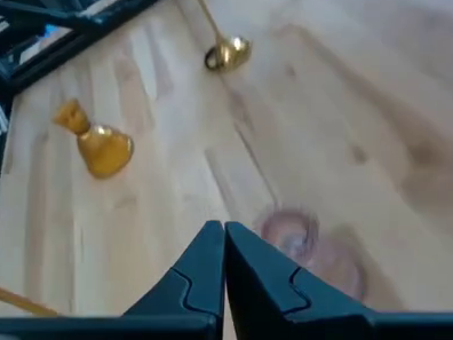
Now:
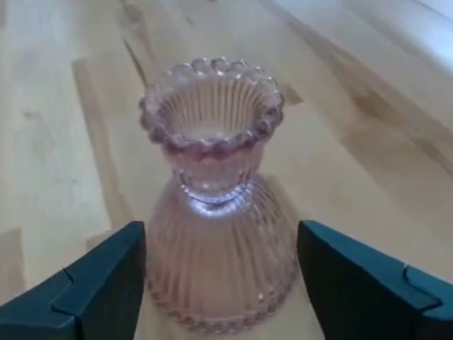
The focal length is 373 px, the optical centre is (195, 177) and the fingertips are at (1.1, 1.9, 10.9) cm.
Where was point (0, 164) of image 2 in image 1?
[178, 235]
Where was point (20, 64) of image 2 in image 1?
[171, 159]
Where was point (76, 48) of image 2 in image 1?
[204, 139]
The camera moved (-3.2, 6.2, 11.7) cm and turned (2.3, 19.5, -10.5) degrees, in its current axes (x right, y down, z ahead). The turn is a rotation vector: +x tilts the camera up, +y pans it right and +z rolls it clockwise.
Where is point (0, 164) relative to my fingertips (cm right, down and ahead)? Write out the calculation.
Same point in image 1: (178, 235)
Lens distortion: small
With the camera's turn undone = (178, 235) rotated by (-2.3, -19.5, 10.5) degrees = (30, 239)
Disparity in y = 239 - 164 = 75 px
Pixels from centre = 239 - 177 = 62 px
Depth = (focal length · move down - pixels from centre · move ahead) / disparity = (373 · 6.2 - 62 · 11.7) / 75 = (2312.6 - 725.4) / 75 = 1587.2 / 75 = 21.2 cm
Right of the camera = (x - centre x) · depth / focal length = (0 - 195) · 21.2 / 373 = -11.1 cm
Down from the camera = (y - centre y) · depth / focal length = (164 - 177) · 21.2 / 373 = -0.7 cm
Offset = (right, down, depth) - fingertips = (-11.1, -0.7, 21.2) - (1.1, 1.9, 10.9) = (-12.2, -2.6, 10.3) cm
Between the fingers? no
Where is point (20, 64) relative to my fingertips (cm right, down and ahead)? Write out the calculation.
Same point in image 1: (171, 159)
Lens distortion: small
With the camera's turn undone = (171, 159) rotated by (-2.3, -19.5, 10.5) degrees = (39, 156)
Disparity in y = 156 - 64 = 92 px
Pixels from centre = 156 - 177 = -21 px
Depth = (focal length · move down - pixels from centre · move ahead) / disparity = (373 · 6.2 - (-21) · 11.7) / 92 = (2312.6 - (-245.7)) / 92 = 2558.3 / 92 = 27.8 cm
Right of the camera ≈ -13.2 cm
Down from the camera ≈ -8.5 cm
Offset = (right, down, depth) - fingertips = (-13.2, -8.5, 27.8) - (1.1, 1.9, 10.9) = (-14.3, -10.4, 16.9) cm
Between the fingers? no
